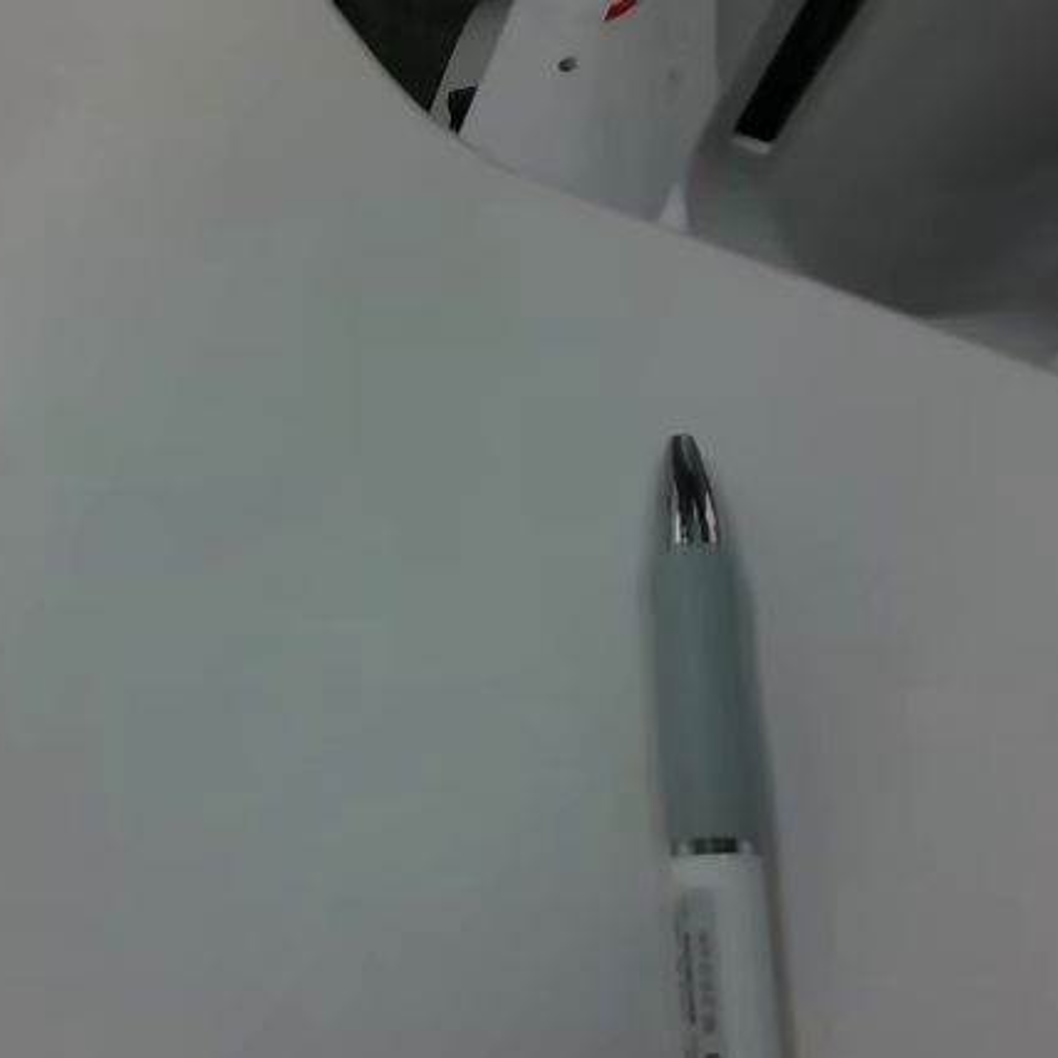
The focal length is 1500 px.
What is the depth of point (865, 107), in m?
0.544
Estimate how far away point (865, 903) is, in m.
0.196
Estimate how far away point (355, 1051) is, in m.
0.187
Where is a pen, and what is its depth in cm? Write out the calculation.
Pixel: (712, 754)
Endpoints: (665, 816), (762, 810)
Size in the image = √((762 − 665)² + (816 − 810)²) = 97 px
Real size ≈ 1.3 cm
Distance = focal length × real size / size in the image = 1500 × 1.3 / 97 = 20.1 cm
